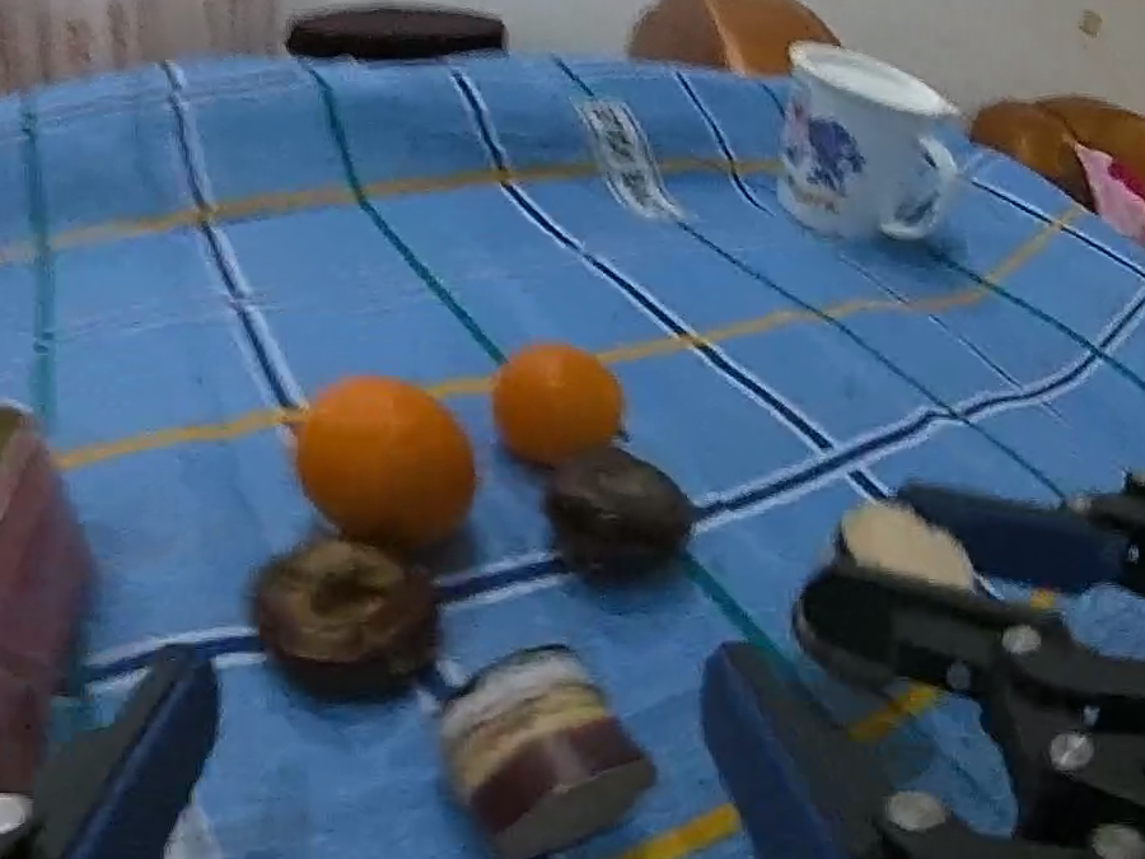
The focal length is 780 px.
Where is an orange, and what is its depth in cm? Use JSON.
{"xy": [386, 457], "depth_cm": 17.6}
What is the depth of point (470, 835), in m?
0.141
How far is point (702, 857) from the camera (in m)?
0.137
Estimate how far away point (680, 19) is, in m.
1.425
